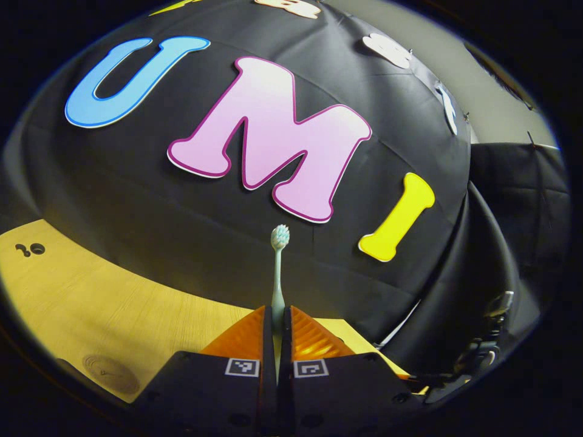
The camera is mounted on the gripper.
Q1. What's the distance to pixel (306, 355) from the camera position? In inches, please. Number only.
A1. 2.8

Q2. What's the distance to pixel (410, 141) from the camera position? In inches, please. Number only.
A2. 18.1

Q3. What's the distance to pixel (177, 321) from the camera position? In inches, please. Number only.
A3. 12.1

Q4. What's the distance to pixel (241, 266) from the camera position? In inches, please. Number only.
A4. 16.4

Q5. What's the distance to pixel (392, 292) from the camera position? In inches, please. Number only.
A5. 23.6

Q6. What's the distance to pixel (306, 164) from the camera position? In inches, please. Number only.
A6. 15.2

